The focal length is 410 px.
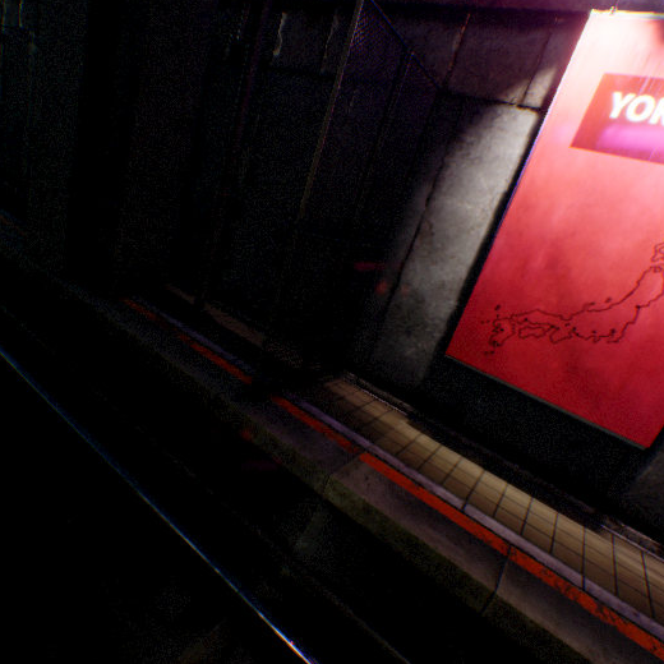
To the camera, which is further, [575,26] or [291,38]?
[291,38]

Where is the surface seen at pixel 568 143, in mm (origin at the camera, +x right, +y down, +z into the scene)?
(2840, -2240, 5090)

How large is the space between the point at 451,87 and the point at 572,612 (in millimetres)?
6874

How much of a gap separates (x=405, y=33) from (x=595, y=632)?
8145 mm

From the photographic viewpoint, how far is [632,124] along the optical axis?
4764 mm

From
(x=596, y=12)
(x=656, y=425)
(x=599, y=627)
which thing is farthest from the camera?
(x=596, y=12)

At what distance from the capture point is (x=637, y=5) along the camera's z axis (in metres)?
5.05

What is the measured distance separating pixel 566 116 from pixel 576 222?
126 centimetres

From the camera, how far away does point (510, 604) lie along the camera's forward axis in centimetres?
378

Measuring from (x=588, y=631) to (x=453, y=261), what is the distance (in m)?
4.86

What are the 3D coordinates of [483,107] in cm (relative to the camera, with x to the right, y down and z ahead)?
(220, -324, 617)

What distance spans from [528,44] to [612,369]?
449cm

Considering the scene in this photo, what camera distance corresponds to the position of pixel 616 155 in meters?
4.86

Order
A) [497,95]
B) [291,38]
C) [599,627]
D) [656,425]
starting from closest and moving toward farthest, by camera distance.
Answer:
[599,627] < [656,425] < [497,95] < [291,38]

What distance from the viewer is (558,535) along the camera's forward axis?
16.5 ft

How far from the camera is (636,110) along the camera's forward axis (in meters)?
4.74

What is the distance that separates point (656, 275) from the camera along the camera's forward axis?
473cm

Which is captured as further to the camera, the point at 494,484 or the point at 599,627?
the point at 494,484

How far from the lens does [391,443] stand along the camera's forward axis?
5.88 metres

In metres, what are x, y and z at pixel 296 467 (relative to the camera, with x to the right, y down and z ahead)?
(-0.44, 1.72, 5.03)

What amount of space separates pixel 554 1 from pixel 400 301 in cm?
435

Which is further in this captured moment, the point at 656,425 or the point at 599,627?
the point at 656,425

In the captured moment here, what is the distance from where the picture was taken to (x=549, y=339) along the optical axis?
210 inches
